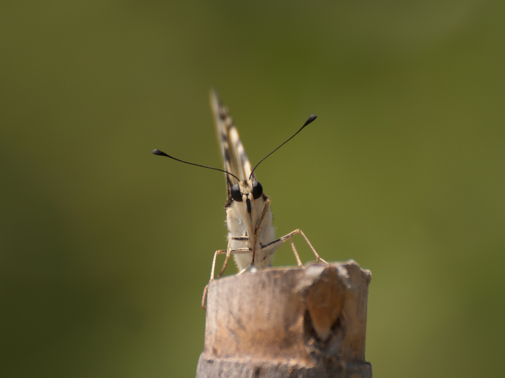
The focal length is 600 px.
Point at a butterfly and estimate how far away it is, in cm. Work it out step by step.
Pixel: (245, 201)
Edges: (214, 91), (260, 268)
Apparent size = √((260 − 214)² + (268 − 91)²) = 183 px
True size ≈ 2.1 cm
Depth = focal length × true size / apparent size = 600 × 2.1 / 183 = 6.9 cm
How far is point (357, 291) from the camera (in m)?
0.046
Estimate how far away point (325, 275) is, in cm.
4.5
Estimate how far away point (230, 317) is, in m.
0.047
